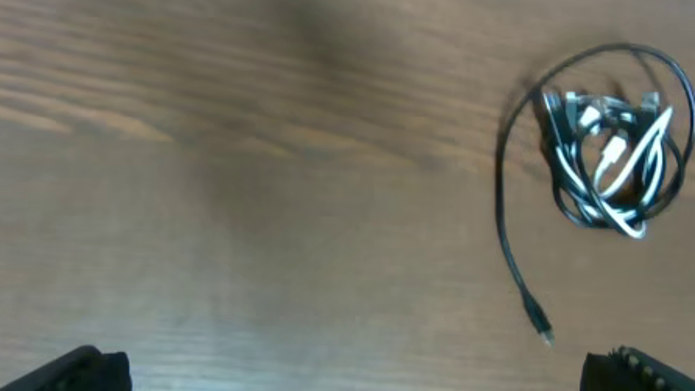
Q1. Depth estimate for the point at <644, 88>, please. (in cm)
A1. 40.3 cm

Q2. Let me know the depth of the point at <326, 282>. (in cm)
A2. 32.4 cm

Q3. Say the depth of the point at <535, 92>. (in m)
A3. 0.381 m

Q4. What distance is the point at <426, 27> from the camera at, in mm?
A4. 373 mm

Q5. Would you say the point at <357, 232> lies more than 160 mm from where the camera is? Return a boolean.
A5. True

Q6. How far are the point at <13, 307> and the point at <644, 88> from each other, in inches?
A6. 18.5 in

